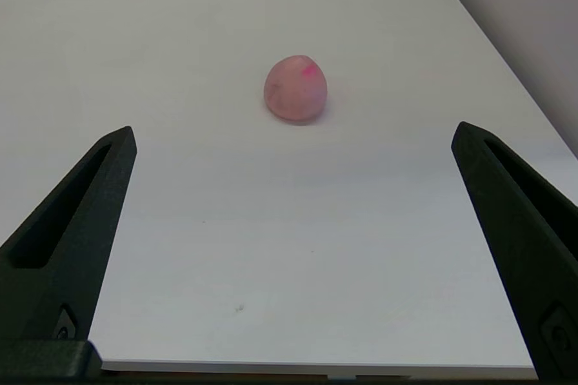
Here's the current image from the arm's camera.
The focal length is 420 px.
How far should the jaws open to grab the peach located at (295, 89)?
roughly 6.0 cm
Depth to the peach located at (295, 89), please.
37.2 cm or so.
